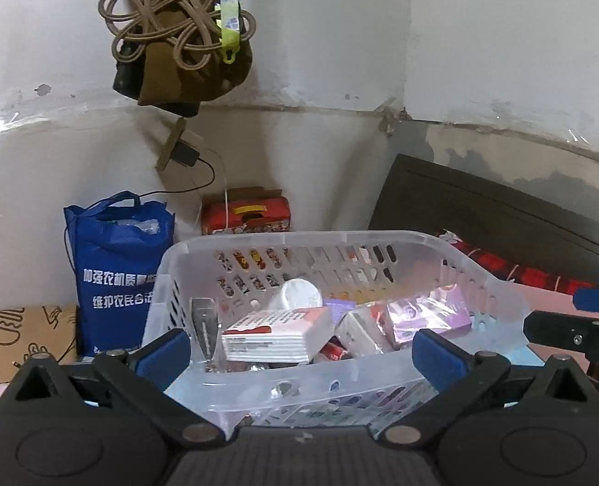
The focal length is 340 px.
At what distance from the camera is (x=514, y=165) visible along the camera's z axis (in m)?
0.92

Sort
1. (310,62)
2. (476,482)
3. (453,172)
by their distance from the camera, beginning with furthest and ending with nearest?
(453,172), (310,62), (476,482)

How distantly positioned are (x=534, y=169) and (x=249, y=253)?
968 millimetres

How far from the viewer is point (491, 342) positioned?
0.674 feet

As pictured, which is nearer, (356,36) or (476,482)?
(476,482)

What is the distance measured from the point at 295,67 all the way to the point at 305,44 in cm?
8.4

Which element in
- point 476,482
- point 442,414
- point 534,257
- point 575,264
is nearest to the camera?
point 476,482

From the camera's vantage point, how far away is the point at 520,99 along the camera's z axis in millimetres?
848

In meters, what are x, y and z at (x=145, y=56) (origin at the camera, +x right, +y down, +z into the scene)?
(-0.275, -0.337, 0.506)

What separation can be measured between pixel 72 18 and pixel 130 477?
2.886 ft

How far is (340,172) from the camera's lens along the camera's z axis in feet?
3.86

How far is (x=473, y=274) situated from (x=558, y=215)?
776mm

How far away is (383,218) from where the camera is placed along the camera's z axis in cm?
126.7

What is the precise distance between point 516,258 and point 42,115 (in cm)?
130.2

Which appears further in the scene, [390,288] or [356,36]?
[356,36]

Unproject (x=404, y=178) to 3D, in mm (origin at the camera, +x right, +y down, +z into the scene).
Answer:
(388, -243, 1221)

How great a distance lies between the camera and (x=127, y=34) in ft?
1.56

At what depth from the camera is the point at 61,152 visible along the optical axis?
0.64 metres

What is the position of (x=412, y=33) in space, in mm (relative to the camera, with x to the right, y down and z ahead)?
(438, -820, 1107)

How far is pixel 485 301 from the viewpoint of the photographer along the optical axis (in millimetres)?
277

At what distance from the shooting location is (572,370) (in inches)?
2.75

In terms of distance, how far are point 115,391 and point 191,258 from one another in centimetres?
24.1
